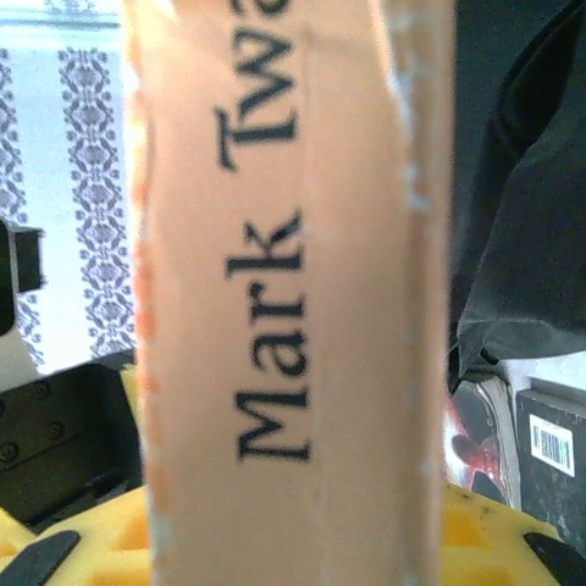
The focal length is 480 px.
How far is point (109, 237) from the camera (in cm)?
73.8
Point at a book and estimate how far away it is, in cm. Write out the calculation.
Position in the image: (289, 122)
Endpoints: (137, 293), (446, 293)
Apparent size = 446 - 137 = 309 px
True size ≈ 3.2 cm
Depth = focal length · true size / apparent size = 480 · 3.2 / 309 = 5.0 cm
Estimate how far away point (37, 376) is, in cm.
16.9
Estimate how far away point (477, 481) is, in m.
0.402
